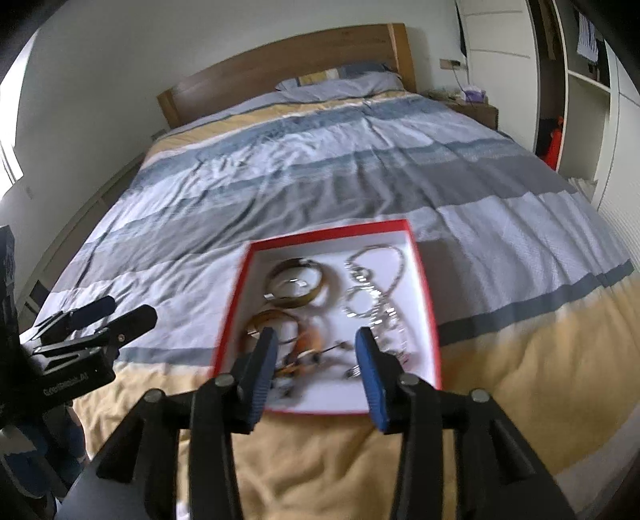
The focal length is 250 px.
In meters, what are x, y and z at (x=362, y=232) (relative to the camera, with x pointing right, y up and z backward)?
(0.056, 0.045, -0.291)

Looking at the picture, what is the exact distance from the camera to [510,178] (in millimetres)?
328

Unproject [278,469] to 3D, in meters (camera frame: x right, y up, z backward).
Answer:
(-0.033, -0.174, -0.159)

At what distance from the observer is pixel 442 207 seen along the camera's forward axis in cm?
32.5

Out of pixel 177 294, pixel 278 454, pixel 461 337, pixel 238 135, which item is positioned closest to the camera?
pixel 278 454

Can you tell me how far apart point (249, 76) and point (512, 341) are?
6.135 ft

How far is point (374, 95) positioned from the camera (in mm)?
1067

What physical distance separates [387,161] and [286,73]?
4.526ft

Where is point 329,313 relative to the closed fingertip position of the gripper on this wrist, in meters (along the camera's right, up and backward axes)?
(0.012, -0.011, -0.133)

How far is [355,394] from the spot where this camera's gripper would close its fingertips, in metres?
0.108

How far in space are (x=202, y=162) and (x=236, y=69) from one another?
1016 mm

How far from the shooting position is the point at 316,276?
300 mm

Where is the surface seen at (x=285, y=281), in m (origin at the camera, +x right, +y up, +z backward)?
(-0.039, -0.015, -0.306)

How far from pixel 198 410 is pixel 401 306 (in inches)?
8.78

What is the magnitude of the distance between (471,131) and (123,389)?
0.941m

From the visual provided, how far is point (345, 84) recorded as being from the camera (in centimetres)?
110.9

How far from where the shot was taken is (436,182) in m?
0.371

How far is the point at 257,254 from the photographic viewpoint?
32.7cm

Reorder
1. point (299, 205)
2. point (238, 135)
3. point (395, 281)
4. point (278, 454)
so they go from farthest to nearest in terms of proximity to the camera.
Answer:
point (238, 135), point (299, 205), point (395, 281), point (278, 454)

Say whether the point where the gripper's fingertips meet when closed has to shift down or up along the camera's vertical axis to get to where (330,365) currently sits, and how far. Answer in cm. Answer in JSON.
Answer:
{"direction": "down", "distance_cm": 5.6}

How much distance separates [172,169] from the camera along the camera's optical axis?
954mm

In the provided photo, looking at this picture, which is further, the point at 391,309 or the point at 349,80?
the point at 349,80

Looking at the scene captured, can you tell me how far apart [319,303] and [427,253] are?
143mm

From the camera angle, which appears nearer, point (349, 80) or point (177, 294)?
point (177, 294)

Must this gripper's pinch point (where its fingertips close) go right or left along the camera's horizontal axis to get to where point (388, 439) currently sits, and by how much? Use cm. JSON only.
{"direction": "right", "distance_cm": 5.9}

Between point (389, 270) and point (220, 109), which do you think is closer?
point (389, 270)

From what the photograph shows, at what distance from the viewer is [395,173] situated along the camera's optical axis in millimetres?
417
